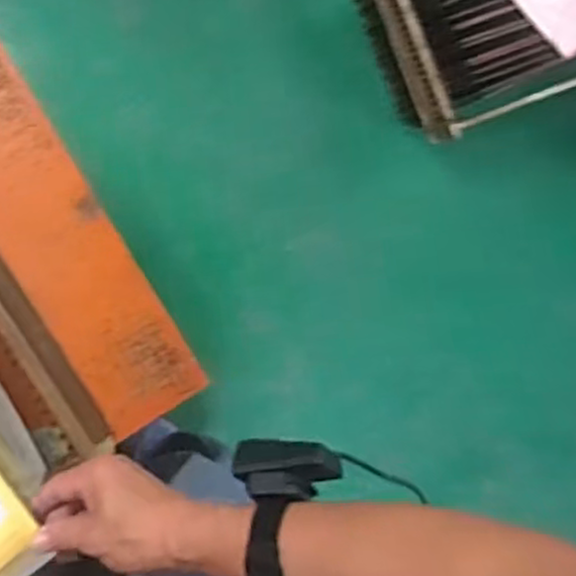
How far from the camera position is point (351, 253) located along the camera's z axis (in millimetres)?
1421

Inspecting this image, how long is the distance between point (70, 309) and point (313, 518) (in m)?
0.410

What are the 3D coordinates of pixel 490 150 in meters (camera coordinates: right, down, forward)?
(0.383, -0.272, 1.434)

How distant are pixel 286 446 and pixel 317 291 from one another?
88.7 centimetres

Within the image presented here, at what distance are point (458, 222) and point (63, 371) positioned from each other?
914 millimetres

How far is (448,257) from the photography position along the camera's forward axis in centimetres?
147.3

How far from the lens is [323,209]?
139.4cm

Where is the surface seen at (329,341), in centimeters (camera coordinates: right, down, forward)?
(6.9, 9.3, 141.7)

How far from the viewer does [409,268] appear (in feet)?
4.766

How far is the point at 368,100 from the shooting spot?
1382mm

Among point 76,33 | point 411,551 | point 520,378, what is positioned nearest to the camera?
point 411,551

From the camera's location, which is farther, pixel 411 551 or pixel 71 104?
pixel 71 104

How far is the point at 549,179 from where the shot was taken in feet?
4.873

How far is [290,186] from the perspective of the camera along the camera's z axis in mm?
1370

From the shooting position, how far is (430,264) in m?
1.459

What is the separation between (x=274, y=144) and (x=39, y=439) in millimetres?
767

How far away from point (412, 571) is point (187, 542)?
0.155 m

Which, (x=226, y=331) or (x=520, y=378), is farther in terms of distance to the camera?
(x=520, y=378)

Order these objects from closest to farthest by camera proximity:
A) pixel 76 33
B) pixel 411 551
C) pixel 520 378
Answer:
pixel 411 551 < pixel 76 33 < pixel 520 378

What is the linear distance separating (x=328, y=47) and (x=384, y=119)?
17.7 cm

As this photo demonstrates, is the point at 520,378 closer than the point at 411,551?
No

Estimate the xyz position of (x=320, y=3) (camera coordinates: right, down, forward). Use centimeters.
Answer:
(6.7, -55.3, 133.5)

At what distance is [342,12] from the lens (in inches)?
53.04
